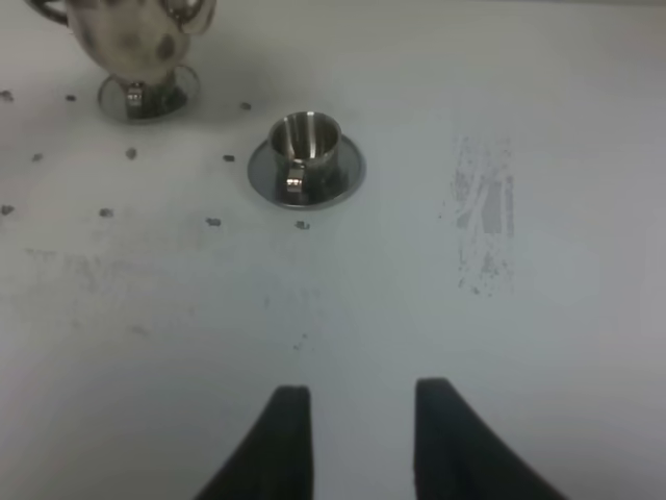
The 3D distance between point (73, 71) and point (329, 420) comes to 45.7 cm.
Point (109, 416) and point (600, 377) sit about 30.5 cm from each other.
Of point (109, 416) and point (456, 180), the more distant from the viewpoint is point (456, 180).
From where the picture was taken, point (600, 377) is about 39.4 cm away.
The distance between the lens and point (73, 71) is 63.3 cm.
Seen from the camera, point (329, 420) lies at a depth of 38.2 cm.
